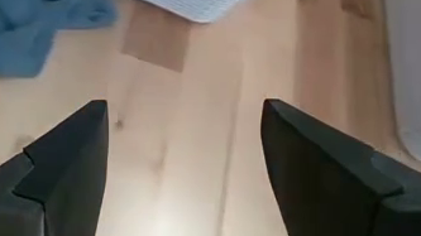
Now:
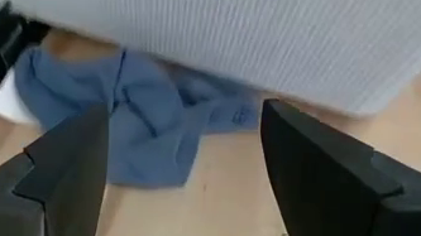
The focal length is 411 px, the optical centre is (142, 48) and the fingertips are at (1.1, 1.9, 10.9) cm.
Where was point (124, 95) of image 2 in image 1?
out of view
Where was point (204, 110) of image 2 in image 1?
[63, 7]
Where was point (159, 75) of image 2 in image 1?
out of view
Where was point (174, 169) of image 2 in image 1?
[28, 61]
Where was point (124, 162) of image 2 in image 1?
out of view
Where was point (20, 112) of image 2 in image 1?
out of view
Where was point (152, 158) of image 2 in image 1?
[6, 50]
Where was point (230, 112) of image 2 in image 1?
[88, 10]
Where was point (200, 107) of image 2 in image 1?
[59, 4]
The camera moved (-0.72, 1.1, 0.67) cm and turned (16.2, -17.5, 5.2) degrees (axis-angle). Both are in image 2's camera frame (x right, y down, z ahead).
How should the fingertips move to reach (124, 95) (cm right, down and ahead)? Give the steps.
In image 1: out of view, so can't triangulate
Depth by eye ~ 26.1 cm
Right of the camera = (x - centre x) * depth / focal length = (124 - 142) * 26.1 / 411 = -1.1 cm
Down from the camera = (y - centre y) * depth / focal length = (95 - 48) * 26.1 / 411 = 3.0 cm
Offset = (right, down, depth) - fingertips = (-1.1, 3.0, 26.1) - (1.1, 1.9, 10.9) = (-2.2, 1.1, 15.2) cm
If I closed now, would that point be between the fingertips? no
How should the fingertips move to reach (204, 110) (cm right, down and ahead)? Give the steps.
In image 1: (63, 7)
Lens distortion: small
Without the rotation = (63, 7) rotated by (-16.2, 17.5, -5.2) degrees = (192, 126)
Disparity in y = 126 - 110 = 16 px
Pixels from centre = 126 - 48 = 78 px
Depth = (focal length * move down - pixels from centre * move ahead) / disparity = (411 * 1.1 - 78 * 0.67) / 16 = (452.1 - 52.26) / 16 = 399.84 / 16 = 25.0 cm
Right of the camera = (x - centre x) * depth / focal length = (204 - 142) * 25.0 / 411 = 3.8 cm
Down from the camera = (y - centre y) * depth / focal length = (110 - 48) * 25.0 / 411 = 3.8 cm
Offset = (right, down, depth) - fingertips = (3.8, 3.8, 25.0) - (1.1, 1.9, 10.9) = (2.7, 1.9, 14.1) cm
If I closed now, would that point be between the fingertips? no
